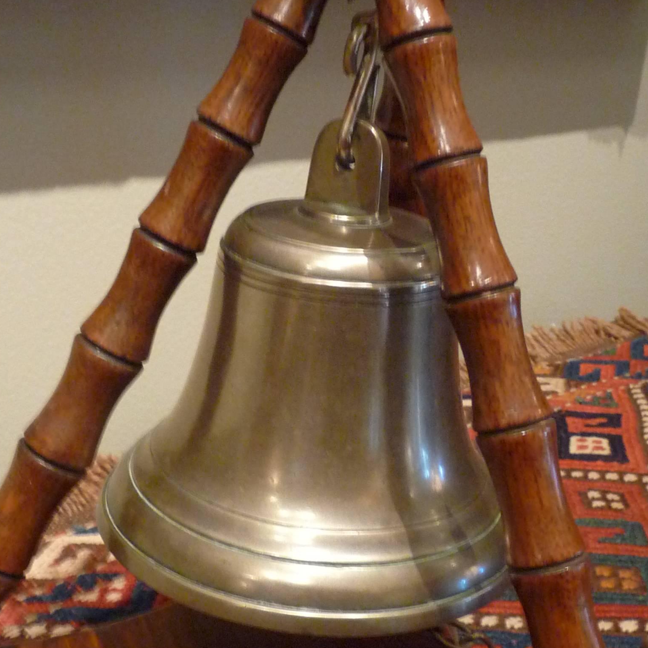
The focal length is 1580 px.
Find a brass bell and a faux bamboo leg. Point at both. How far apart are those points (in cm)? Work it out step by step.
Brass bell: at (317, 427), depth: about 43.3 cm
Faux bamboo leg: at (505, 390), depth: about 39.3 cm
Difference in the image plane: about 4.8 cm
Depth difference = 43.3 - 39.3 = 4.0 cm
Distance = sqrt(difference in the image plane^2 + depth difference^2) = sqrt(4.8^2 + 4.0^2) = 6.2 cm
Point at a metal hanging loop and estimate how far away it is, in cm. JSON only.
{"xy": [362, 84], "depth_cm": 43.2}
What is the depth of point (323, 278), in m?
0.425
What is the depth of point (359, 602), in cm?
41.1
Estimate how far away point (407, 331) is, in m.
0.435
